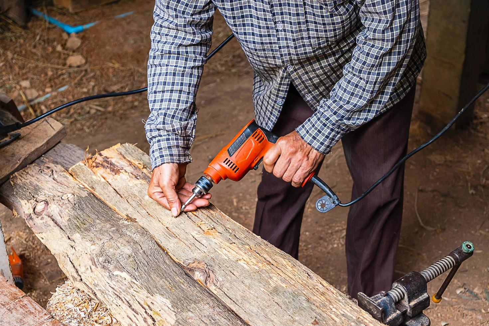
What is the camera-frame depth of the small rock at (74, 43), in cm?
502.0
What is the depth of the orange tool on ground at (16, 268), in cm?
253.9
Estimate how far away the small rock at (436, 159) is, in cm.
346.9
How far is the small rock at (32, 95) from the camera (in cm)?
450.8
